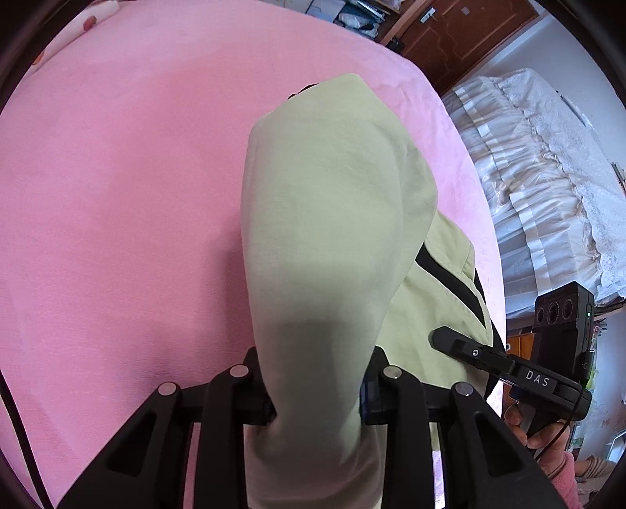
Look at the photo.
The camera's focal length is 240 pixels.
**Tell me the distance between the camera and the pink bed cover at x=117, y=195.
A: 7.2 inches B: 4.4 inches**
A

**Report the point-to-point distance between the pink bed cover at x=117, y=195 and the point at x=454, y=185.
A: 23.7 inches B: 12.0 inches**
A

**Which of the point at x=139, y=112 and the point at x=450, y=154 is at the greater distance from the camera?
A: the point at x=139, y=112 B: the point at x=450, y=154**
B

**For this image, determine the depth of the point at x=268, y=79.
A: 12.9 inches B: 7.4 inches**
A

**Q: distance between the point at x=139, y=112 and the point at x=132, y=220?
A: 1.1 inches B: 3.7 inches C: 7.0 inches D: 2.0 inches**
C

